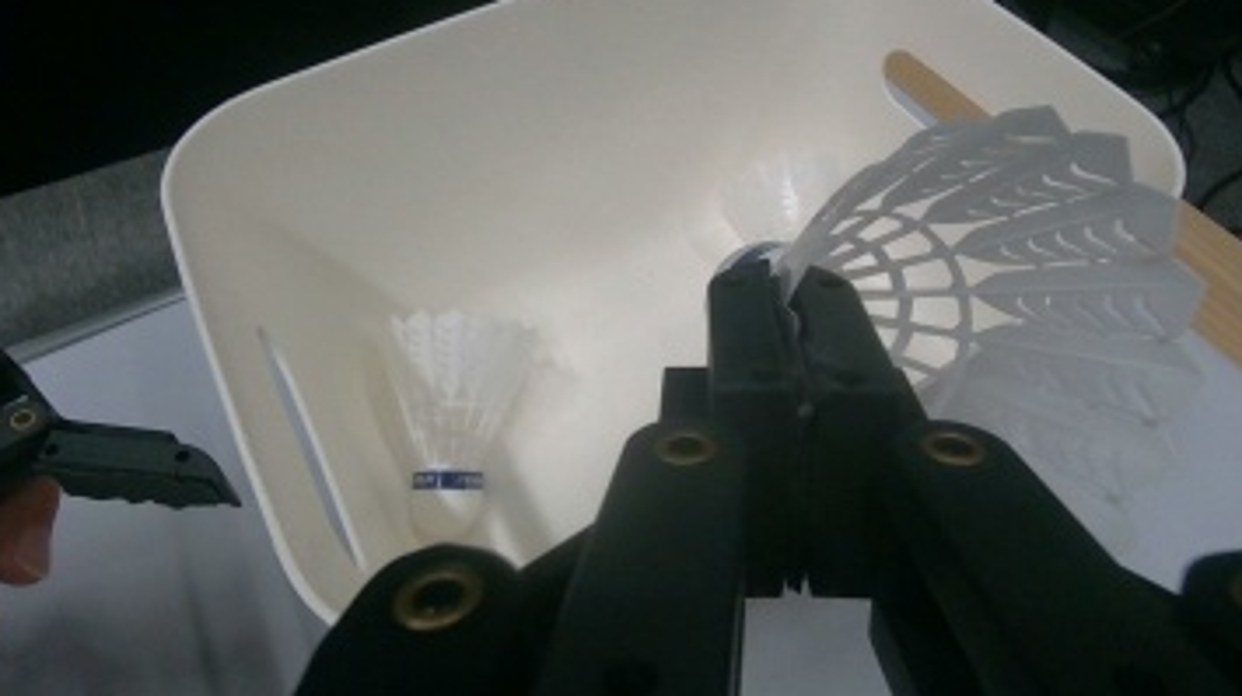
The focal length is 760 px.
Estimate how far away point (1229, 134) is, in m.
1.42
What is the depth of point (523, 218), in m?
0.32
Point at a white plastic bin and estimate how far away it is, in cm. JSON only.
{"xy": [523, 169], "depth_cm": 30.7}
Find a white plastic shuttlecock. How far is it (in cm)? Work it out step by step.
Position in the image: (460, 365)
Edge pixels: (463, 316), (463, 529)
Apparent size = 529 - 316 = 213 px
Real size ≈ 7.9 cm
Distance from the camera = focal length · real size / apparent size = 760 · 7.9 / 213 = 28.2 cm
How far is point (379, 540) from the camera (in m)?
0.22
